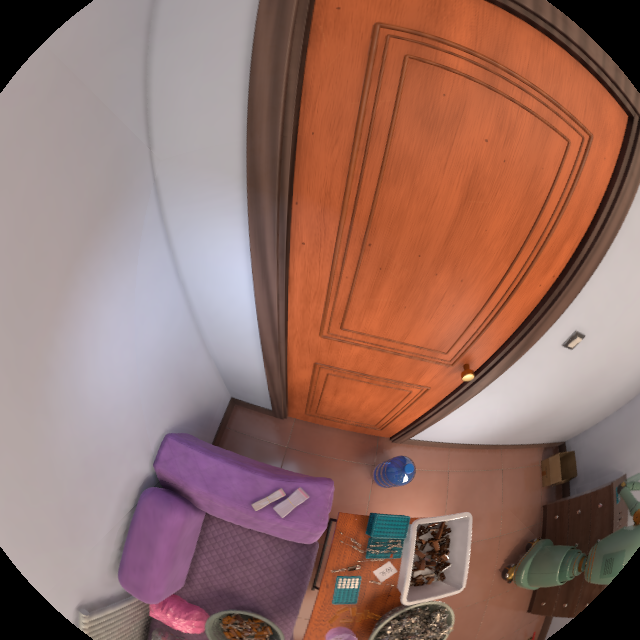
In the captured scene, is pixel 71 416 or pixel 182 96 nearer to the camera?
pixel 182 96

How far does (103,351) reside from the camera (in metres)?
0.427

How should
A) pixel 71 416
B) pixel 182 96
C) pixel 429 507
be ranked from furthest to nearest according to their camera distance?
pixel 429 507, pixel 71 416, pixel 182 96

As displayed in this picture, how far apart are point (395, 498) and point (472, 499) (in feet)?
2.197

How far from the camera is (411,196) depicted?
16.23 inches

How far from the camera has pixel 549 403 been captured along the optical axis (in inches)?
32.01

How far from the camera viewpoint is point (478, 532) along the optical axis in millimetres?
946

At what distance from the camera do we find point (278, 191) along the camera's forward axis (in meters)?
0.439

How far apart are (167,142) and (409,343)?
0.911 meters

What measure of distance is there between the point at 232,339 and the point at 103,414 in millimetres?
584

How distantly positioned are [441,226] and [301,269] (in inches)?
14.40

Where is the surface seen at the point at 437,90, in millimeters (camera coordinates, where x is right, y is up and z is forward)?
(209, 408, 238)

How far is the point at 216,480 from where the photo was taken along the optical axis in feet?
2.103

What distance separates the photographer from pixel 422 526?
2.040 ft

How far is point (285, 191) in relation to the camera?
1.462 ft

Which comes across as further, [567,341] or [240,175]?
[567,341]

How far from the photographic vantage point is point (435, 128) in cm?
29.6

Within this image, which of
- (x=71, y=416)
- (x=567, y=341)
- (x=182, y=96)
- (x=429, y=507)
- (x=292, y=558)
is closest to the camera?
(x=182, y=96)

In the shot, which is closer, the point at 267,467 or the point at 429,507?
the point at 267,467

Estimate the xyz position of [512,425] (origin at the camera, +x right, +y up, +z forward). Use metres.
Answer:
(1.239, -0.679, 1.055)

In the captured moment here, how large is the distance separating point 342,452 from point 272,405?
0.576 metres

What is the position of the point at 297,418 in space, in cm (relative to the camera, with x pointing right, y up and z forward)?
(-15.4, -67.4, 151.7)

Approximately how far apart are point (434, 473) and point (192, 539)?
5.098 feet
